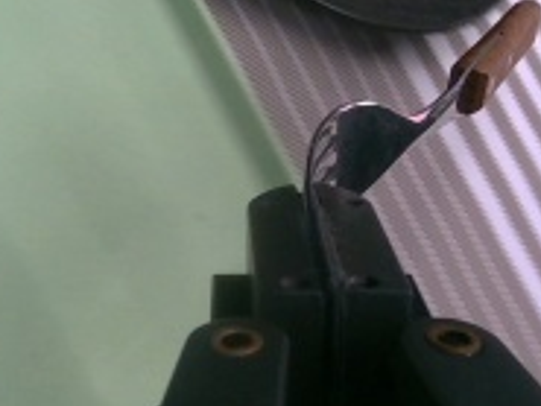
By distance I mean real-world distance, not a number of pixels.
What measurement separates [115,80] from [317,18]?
3.49 inches

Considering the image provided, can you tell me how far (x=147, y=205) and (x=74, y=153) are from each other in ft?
0.085

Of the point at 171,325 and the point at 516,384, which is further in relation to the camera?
the point at 171,325

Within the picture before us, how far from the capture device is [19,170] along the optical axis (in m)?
0.171

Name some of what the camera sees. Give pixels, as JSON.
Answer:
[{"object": "fork", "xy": [402, 118]}]

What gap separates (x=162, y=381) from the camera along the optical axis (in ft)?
0.574

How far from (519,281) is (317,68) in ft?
0.389

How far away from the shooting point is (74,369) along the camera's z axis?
6.49 inches

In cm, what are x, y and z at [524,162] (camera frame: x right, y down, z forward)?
(11.1, -1.8, 28.1)

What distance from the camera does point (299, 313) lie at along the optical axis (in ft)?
0.270

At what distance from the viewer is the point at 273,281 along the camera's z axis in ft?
0.279

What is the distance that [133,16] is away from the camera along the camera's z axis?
0.661 feet

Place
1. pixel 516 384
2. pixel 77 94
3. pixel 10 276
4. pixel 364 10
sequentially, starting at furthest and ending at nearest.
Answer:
1. pixel 364 10
2. pixel 77 94
3. pixel 10 276
4. pixel 516 384

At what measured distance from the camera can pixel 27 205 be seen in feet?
0.558

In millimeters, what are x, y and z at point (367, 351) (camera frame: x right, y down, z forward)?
(12, 19, 81)

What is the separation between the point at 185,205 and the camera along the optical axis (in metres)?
0.192

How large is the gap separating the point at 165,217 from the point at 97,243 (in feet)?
0.072

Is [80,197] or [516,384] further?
[80,197]
